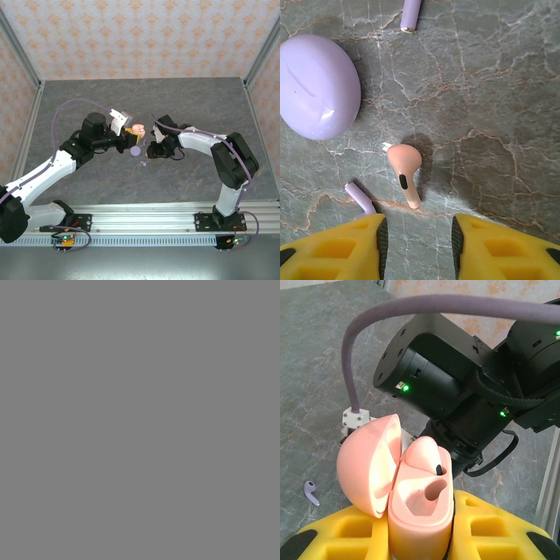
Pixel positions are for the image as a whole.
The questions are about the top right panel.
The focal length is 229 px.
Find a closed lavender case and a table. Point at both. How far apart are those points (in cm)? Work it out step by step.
Closed lavender case: pixel (315, 85), depth ≈ 9.8 cm
Table: pixel (521, 116), depth ≈ 8.3 cm
Offset across the image ≈ 8.3 cm
Depth offset = 9.8 - 8.3 = 1.5 cm
Straight-line distance = √(offset across the image² + depth offset²) = √(8.3² + 1.5²) = 8.4 cm
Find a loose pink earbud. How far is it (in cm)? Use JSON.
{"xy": [405, 166], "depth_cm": 9.8}
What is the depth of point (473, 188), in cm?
9.9
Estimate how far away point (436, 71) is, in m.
0.093
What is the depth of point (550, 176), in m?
0.084
